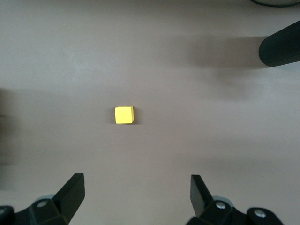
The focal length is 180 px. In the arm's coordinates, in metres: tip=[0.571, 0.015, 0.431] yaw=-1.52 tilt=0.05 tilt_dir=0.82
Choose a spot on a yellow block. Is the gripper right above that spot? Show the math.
Yellow block: pixel (124, 115)
Where the gripper would land: (151, 121)
Gap right in the picture ≈ -0.080 m
Gap up in the picture ≈ 0.025 m
Picture right, in the arm's axes = (cos(yaw), sin(yaw)) = (cos(-1.52), sin(-1.52)) = (0.051, -0.999)
Picture up, in the arm's axes = (-sin(yaw), cos(yaw)) = (0.999, 0.051)
Move = gap right * picture right + gap up * picture up = -0.080 * (0.051, -0.999) + 0.025 * (0.999, 0.051) = (0.021, 0.081) m
Target = tip + move = (0.571, 0.015) + (0.021, 0.081) = (0.592, 0.096) m
Length of the move = sqrt(0.021^2 + 0.081^2) = 0.084 m
Lined up (within 0.02 m)? 0.084 >= 0.02, so no
